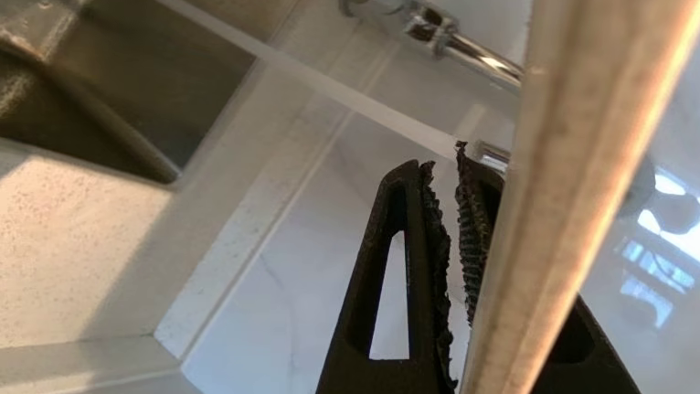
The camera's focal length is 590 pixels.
Question: In this picture, how far from the camera is the surface at x=323, y=60?
Answer: around 24.9 inches

Question: how far away is the faucet at x=424, y=21 from the camera in this shot
Answer: around 22.6 inches

Question: Camera distance of the surface at x=90, y=115?
Answer: around 22.5 inches

Question: So how far away from us is the surface at x=307, y=371 in this picture?
Answer: around 24.0 inches

